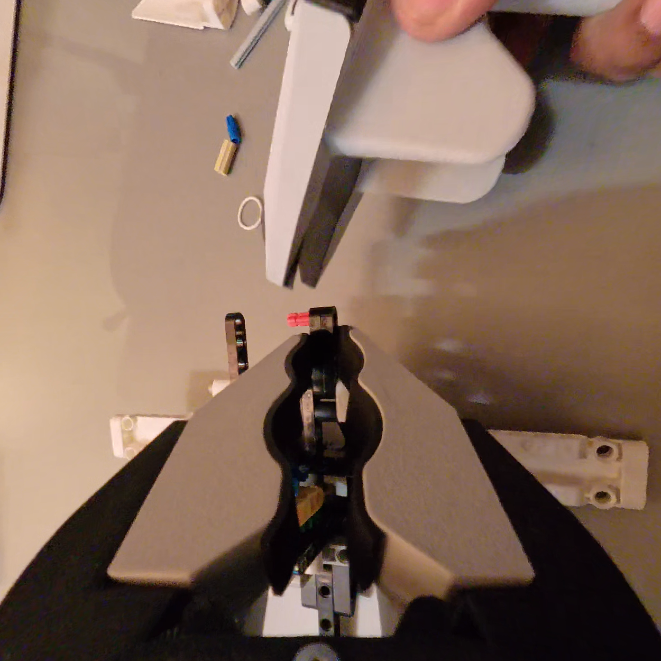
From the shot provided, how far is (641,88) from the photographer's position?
0.517ft

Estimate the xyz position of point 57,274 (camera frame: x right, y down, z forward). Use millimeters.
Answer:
(-201, -38, 317)

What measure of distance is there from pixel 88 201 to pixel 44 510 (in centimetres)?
23.3

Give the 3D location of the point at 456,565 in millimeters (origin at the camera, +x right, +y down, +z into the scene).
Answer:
(19, 37, 62)

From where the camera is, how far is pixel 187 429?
0.090 metres

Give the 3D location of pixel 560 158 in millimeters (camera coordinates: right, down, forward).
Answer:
(84, -61, 167)

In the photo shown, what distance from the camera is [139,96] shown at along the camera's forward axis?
284mm

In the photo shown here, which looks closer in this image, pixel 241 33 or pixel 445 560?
pixel 445 560

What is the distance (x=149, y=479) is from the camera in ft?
0.252

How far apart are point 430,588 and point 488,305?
0.132 meters

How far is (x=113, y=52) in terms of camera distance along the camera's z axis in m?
0.300

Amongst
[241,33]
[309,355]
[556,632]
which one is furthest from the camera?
[241,33]

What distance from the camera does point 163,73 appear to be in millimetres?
275

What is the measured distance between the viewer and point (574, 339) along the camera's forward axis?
0.518 ft

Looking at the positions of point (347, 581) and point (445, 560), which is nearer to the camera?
point (445, 560)

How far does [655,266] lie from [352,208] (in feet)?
0.347

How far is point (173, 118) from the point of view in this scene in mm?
269

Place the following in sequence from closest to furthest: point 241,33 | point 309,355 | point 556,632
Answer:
point 556,632 → point 309,355 → point 241,33

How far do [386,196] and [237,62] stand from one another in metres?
0.118

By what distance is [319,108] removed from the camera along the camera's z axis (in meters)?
0.110

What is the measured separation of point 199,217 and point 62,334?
151 mm

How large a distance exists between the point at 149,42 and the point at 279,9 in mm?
98

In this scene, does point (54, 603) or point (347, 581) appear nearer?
point (54, 603)
